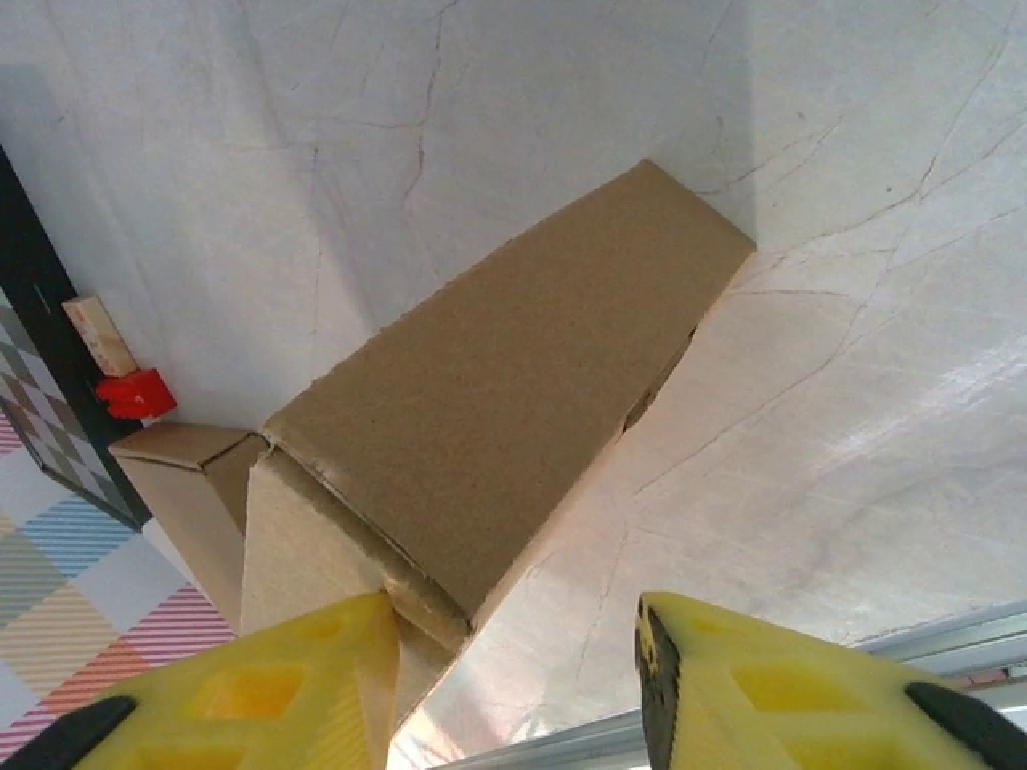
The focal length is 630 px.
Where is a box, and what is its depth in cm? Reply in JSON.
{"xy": [419, 466], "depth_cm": 9.0}
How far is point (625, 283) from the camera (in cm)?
13.2
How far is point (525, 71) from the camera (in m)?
0.185
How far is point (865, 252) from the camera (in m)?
0.161
